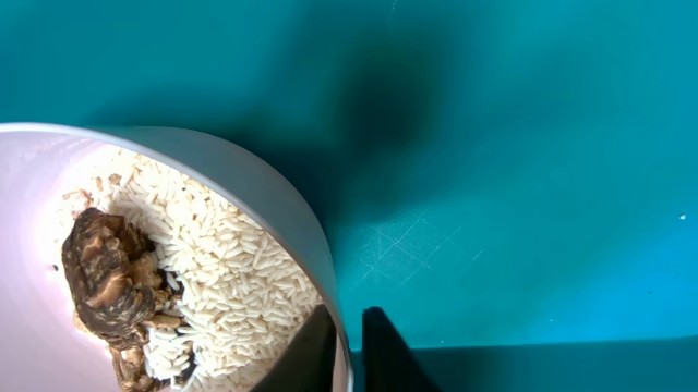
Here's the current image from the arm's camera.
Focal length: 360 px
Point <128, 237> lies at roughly 10.4 cm from the camera.
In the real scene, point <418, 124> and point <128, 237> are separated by 9.2 cm, point to point.
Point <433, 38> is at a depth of 9.4 cm.
